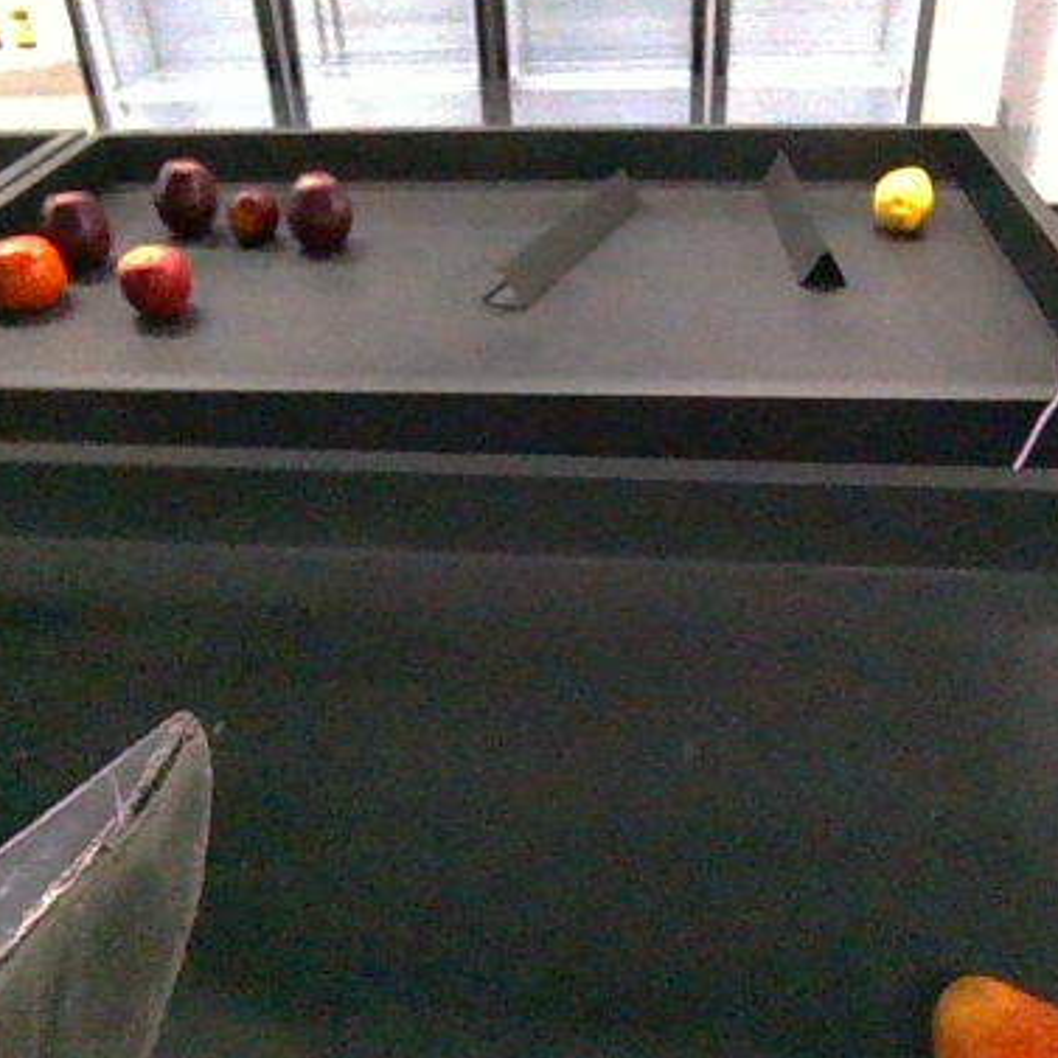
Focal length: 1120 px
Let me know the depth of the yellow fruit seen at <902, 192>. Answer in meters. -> The range from the camera to the yellow fruit seen at <902, 192> is 1.306 m.
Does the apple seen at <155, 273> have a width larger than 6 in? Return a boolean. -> false
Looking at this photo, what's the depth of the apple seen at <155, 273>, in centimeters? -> From the viewpoint of this photo, the apple seen at <155, 273> is 115.1 cm away.
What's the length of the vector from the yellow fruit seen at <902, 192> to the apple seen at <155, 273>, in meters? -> The real-world distance between the yellow fruit seen at <902, 192> and the apple seen at <155, 273> is approximately 0.841 m.
